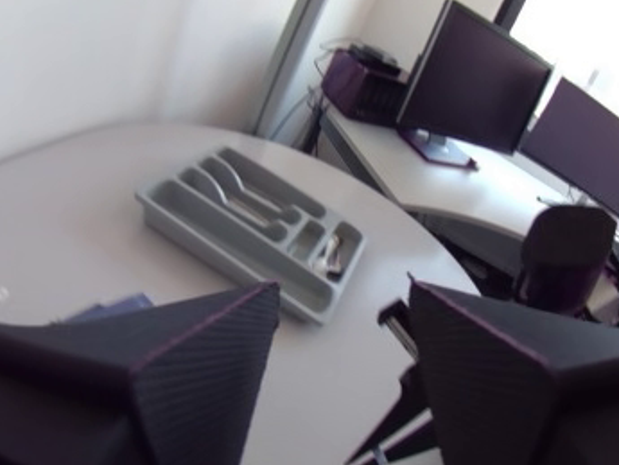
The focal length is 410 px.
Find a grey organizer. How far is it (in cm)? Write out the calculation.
Position in the image: (217, 207)
Endpoints: (174, 177), (344, 283)
Span in pixels = √((344 - 174)² + (283 - 177)²) = 200 px
Physical span ≈ 34.3 cm
Distance from the camera = focal length · physical span / span in pixels = 410 · 34.3 / 200 = 70.3 cm
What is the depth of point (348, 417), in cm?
47.4
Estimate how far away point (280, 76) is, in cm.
99.4
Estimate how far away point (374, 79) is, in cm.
139.1
